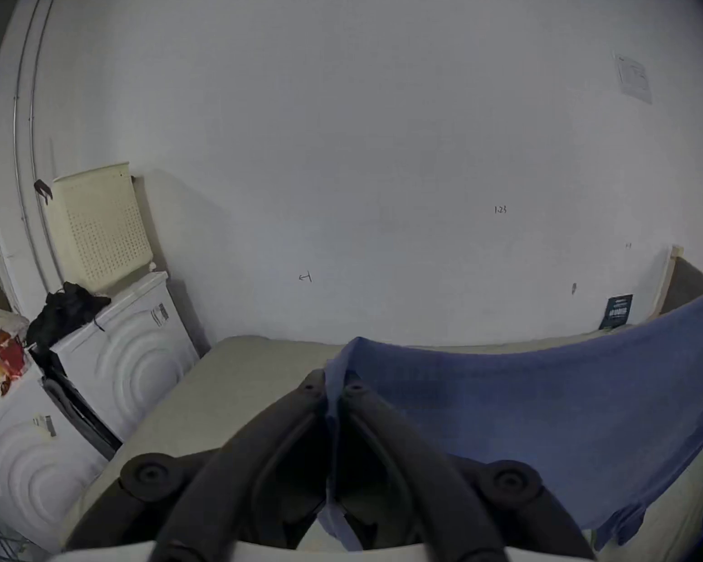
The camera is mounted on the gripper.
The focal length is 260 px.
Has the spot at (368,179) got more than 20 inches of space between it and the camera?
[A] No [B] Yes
B
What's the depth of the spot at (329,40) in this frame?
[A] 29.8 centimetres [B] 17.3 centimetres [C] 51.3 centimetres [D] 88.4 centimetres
C
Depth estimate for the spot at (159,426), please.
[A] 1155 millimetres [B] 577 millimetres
B
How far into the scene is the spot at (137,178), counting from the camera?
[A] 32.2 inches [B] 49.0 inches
A
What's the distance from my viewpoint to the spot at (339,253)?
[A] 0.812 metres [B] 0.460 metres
A
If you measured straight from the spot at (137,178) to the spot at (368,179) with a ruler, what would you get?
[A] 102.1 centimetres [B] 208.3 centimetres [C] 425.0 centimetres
A
